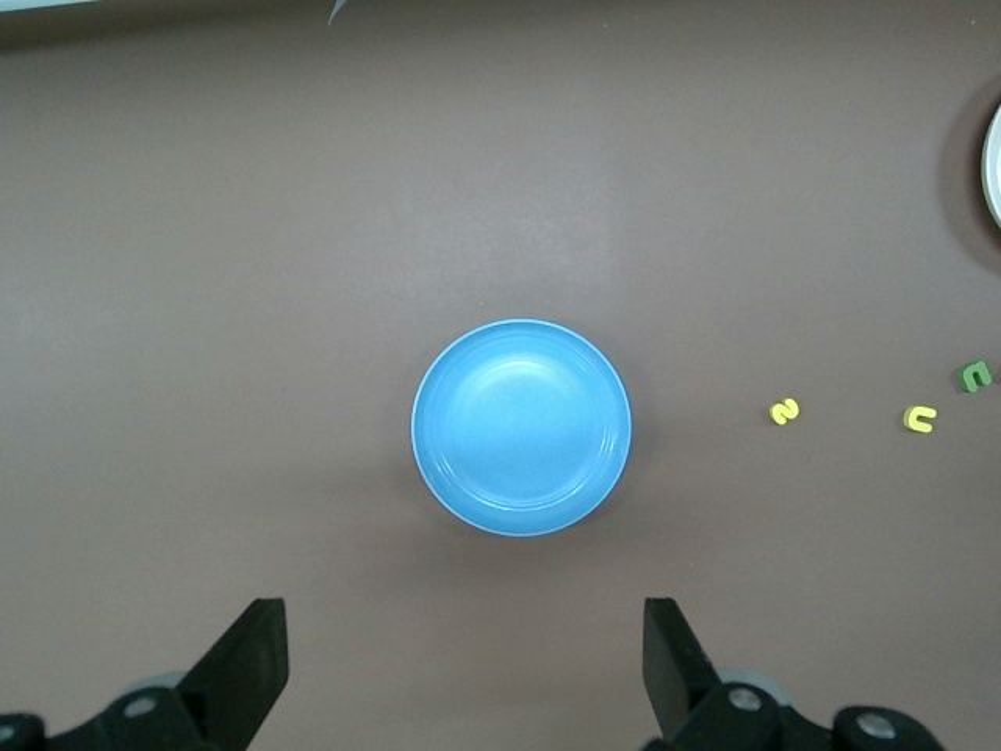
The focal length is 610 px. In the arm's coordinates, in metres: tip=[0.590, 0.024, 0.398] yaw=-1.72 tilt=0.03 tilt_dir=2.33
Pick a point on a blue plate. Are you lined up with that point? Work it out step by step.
Blue plate: pixel (523, 423)
Going straight down, the gripper lands at: (501, 402)
Gap right in the picture ≈ 0.019 m
Gap up in the picture ≈ -0.020 m
Picture right, in the arm's axes = (cos(yaw), sin(yaw)) = (cos(-1.72), sin(-1.72)) = (-0.149, -0.989)
Picture up, in the arm's axes = (-sin(yaw), cos(yaw)) = (0.989, -0.149)
Move = gap right × picture right + gap up × picture up = 0.019 × (-0.149, -0.989) + (-0.020) × (0.989, -0.149) = (-0.023, -0.016) m
Target = tip + move = (0.590, 0.024) + (-0.023, -0.016) = (0.567, 0.008) m
Distance to move = √((-0.023)² + (-0.016)²) = 0.028 m
Lined up (within 0.02 m)? 0.028 ≥ 0.02, so no
